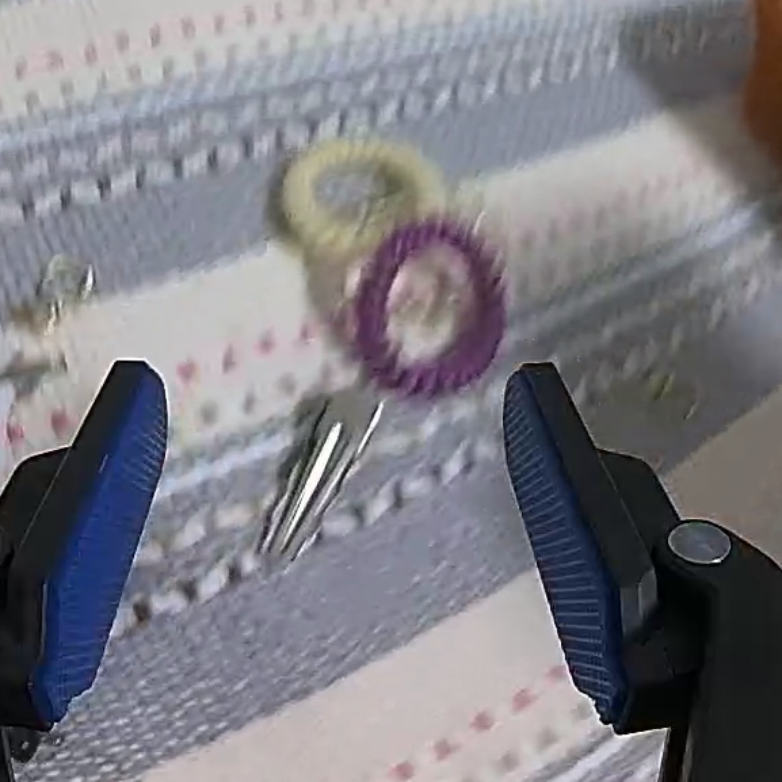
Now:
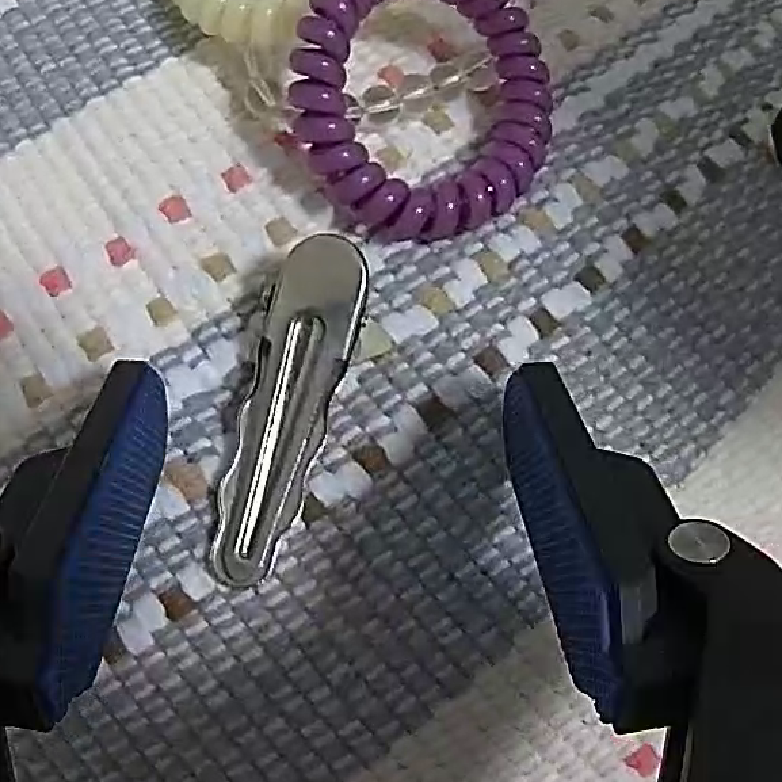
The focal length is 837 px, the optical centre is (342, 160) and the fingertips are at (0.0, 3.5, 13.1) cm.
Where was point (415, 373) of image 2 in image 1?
[391, 473]
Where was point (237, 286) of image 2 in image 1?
[299, 400]
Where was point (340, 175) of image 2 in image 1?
[369, 347]
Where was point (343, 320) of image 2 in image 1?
[359, 433]
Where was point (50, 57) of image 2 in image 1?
[195, 222]
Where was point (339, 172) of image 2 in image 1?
[368, 345]
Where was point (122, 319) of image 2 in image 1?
[226, 403]
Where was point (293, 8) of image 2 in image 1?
[358, 241]
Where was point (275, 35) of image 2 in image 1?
[343, 255]
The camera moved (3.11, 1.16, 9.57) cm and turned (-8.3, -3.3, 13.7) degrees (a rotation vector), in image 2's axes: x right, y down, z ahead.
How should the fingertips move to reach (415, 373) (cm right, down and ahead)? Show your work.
Match in image 1: (391, 473)
Lens distortion: too large to triangulate
Depth by eye ≈ 13.4 cm
Right of the camera = (x − centre x) × depth ÷ focal length = (415 − 342) × 13.4 ÷ 837 = 1.2 cm
Down from the camera = (y − centre y) × depth ÷ focal length = (373 − 160) × 13.4 ÷ 837 = 3.4 cm
Offset = (right, down, depth) − fingertips = (1.2, 3.4, 13.4) − (0.0, 3.5, 13.1) = (1.2, -0.1, 0.3) cm
Between the fingers? yes
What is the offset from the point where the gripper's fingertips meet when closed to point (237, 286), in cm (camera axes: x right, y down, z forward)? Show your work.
Match in image 1: (299, 400)
Lens distortion: small
Corrected for the turn = (299, 400) rotated by (8.3, 3.3, -13.7) degrees = (390, 272)
Shift in x = 390 − 237 = 153 px
Pixels from centre = 390 − 342 = 48 px
Depth = (focal length × move right − pixels from centre × move ahead) ÷ shift = (837 × 3.11 − 48 × 9.57) ÷ 153 = (2603.07 − 459.36) ÷ 153 = 2143.71 ÷ 153 = 14.0 cm
Right of the camera = (x − centre x) × depth ÷ focal length = (237 − 342) × 14.0 ÷ 837 = -1.8 cm
Down from the camera = (y − centre y) × depth ÷ focal length = (286 − 160) × 14.0 ÷ 837 = 2.1 cm
Offset = (right, down, depth) − fingertips = (-1.8, 2.1, 14.0) − (0.0, 3.5, 13.1) = (-1.8, -1.4, 0.9) cm
Between the fingers? maybe
